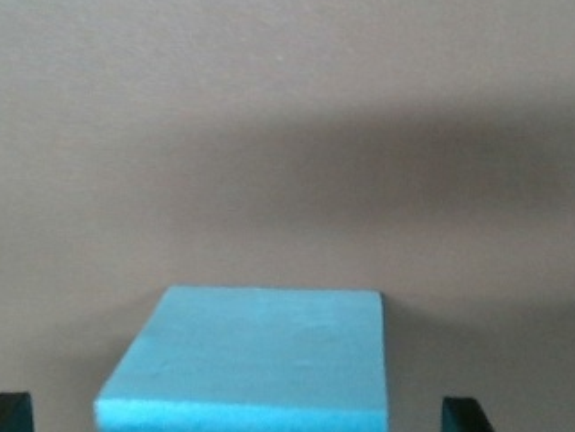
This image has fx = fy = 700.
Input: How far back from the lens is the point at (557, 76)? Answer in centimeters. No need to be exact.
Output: about 18 centimeters
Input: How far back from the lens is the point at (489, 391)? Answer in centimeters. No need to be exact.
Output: about 20 centimeters
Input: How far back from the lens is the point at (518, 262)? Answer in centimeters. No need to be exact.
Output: about 19 centimeters
